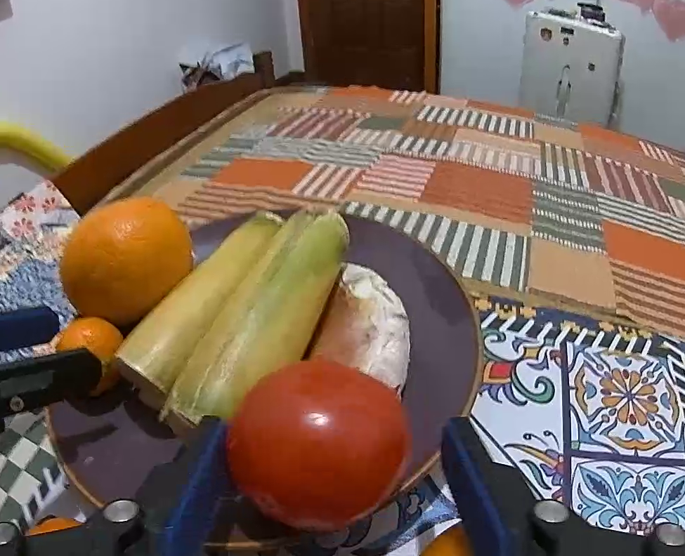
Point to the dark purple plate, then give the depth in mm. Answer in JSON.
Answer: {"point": [450, 304], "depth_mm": 187}
